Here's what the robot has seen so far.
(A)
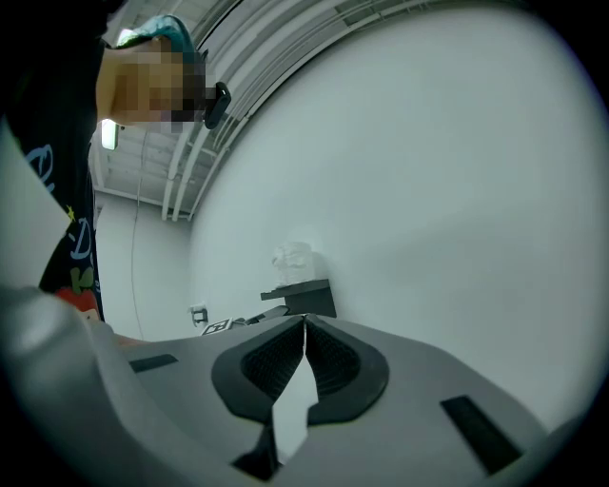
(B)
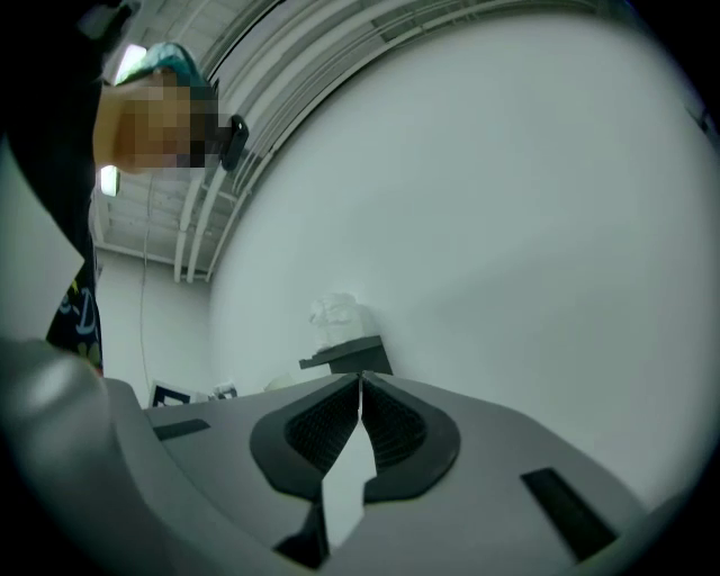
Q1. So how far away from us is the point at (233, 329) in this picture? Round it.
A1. 98 cm or so.

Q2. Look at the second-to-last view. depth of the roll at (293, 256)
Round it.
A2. It's about 33 cm away.

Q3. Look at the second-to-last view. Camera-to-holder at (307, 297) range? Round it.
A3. That's 38 cm.

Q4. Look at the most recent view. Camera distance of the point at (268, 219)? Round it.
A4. Its depth is about 87 cm.

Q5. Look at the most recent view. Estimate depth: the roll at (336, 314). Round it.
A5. 32 cm, roughly.

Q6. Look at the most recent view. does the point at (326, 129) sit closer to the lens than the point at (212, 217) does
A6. Yes.

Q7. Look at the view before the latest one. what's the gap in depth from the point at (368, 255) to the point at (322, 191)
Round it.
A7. My estimate is 11 cm.

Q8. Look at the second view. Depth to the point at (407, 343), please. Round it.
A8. Roughly 31 cm from the viewpoint.

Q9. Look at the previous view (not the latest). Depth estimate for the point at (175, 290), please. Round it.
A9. Maybe 153 cm.

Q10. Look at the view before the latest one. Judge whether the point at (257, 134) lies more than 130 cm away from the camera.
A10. No.

